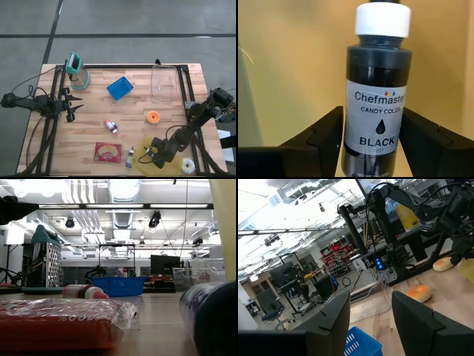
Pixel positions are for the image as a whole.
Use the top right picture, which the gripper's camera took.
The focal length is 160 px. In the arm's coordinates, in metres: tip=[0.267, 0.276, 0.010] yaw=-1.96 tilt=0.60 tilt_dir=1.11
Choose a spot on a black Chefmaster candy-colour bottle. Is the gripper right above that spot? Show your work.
Black Chefmaster candy-colour bottle: at (376, 98)
Going straight down, the gripper lands at: (374, 116)
Gap right in the picture ≈ 0.013 m
Gap up in the picture ≈ 0.024 m
Picture right, in the arm's axes = (cos(yaw), sin(yaw)) = (cos(-1.96), sin(-1.96)) = (-0.379, -0.925)
Picture up, in the arm's axes = (-sin(yaw), cos(yaw)) = (0.925, -0.379)
Move = gap right × picture right + gap up × picture up = 0.013 × (-0.379, -0.925) + 0.024 × (0.925, -0.379) = (0.017, -0.021) m
Goal = tip + move = (0.267, 0.276) + (0.017, -0.021) = (0.284, 0.255) m
Distance to move = √(0.017² + (-0.021)²) = 0.027 m
Lined up (within 0.02 m)? 0.027 ≥ 0.02, so no
